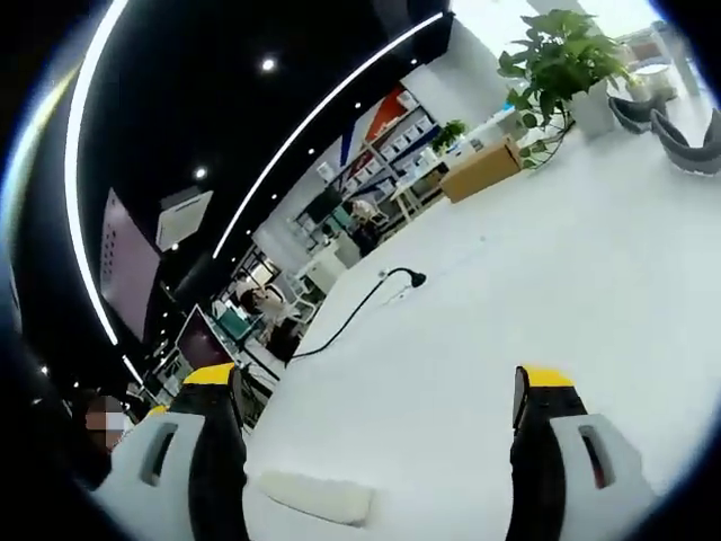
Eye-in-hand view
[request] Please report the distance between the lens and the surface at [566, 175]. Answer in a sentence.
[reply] The camera is separated from the surface at [566, 175] by 36.5 cm.
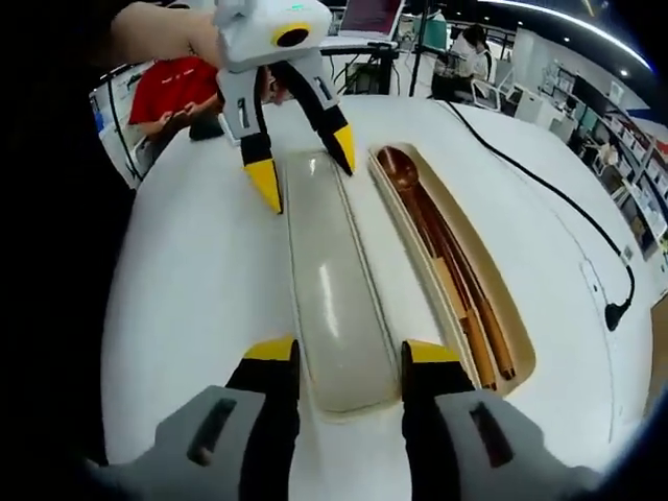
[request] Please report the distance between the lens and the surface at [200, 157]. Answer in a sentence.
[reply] The camera is separated from the surface at [200, 157] by 25.1 cm.
